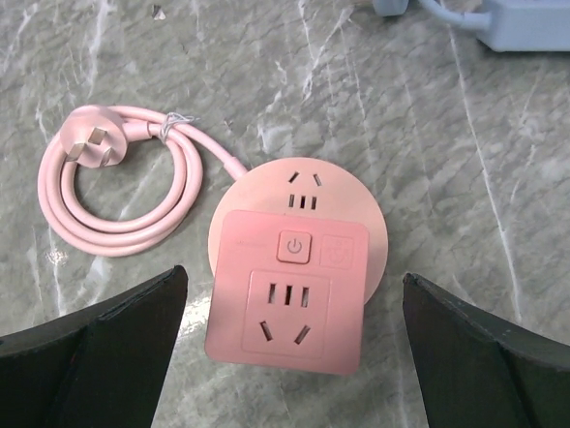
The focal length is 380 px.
Question: depth from camera for the pale-blue power strip
Spell it out.
Answer: Twenty-four centimetres.

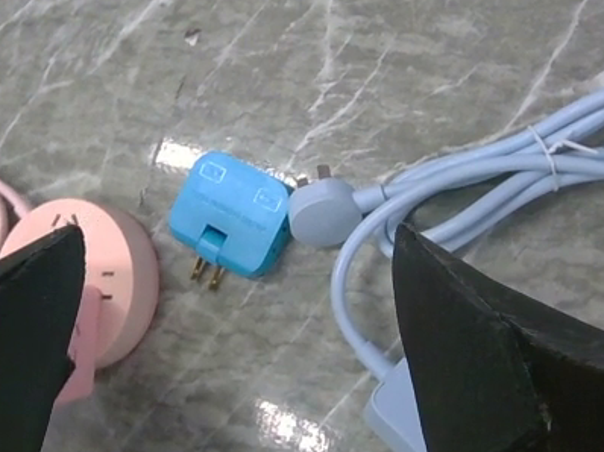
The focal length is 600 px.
Question: depth from camera for the plug @ column 229, row 216
Spell it out.
Answer: Thirty-three centimetres.

